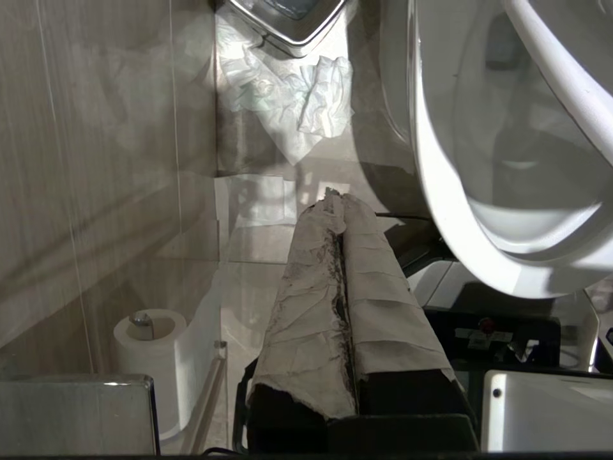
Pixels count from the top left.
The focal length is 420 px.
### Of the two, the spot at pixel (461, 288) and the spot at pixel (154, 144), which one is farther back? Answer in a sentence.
The spot at pixel (461, 288) is deeper.

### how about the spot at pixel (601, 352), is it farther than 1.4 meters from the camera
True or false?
False

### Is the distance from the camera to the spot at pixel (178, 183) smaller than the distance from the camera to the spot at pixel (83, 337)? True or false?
False

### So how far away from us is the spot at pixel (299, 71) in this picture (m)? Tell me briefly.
Somewhere near 0.838 meters.

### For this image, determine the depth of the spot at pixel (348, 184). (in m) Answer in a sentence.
That's 0.917 meters.

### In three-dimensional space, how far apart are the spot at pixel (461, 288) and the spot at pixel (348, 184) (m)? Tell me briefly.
About 0.324 meters.

